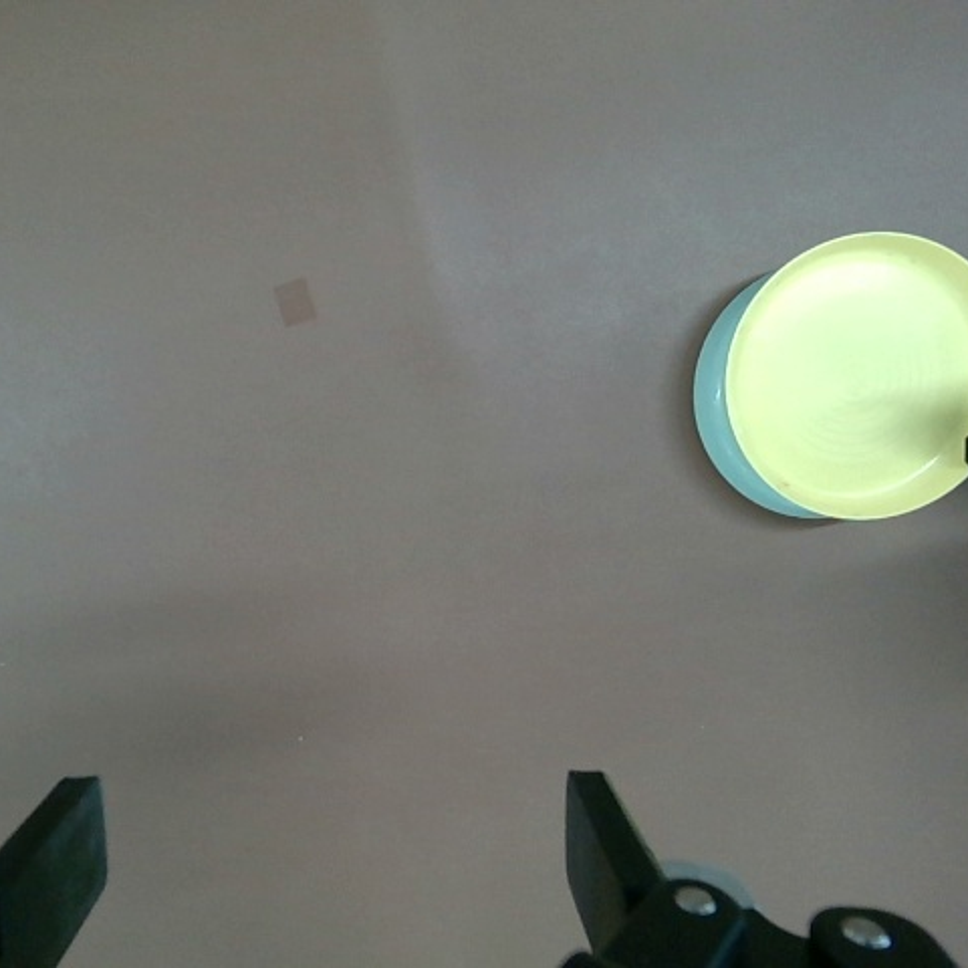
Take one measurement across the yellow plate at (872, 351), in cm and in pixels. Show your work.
Actual span ≈ 18.1 cm
Edges: (789, 499), (948, 251)
Span in the image = √((948 − 789)² + (499 − 251)²) = 295 px
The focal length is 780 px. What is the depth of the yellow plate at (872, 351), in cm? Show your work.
Depth = focal length × actual span ÷ span in the image = 780 × 18.1 ÷ 295 = 47.9 cm
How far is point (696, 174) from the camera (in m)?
0.54
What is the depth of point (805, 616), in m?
0.56
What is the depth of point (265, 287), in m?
0.55
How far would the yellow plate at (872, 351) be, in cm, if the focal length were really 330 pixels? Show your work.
Depth = focal length × actual span ÷ span in the image = 330 × 18.1 ÷ 295 = 20.2 cm
